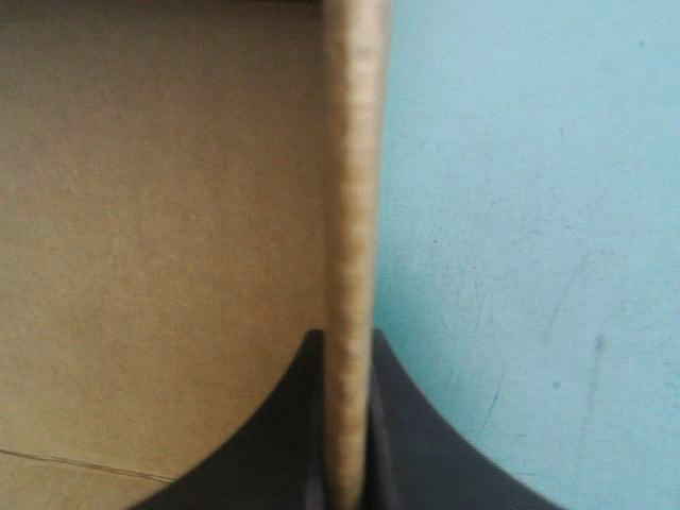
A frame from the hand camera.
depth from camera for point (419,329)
~351 mm

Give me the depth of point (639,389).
~322 mm

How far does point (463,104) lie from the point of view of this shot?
~389 mm

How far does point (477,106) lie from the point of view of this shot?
~387 mm

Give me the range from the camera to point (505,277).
~351 mm

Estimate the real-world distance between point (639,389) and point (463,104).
~220 mm

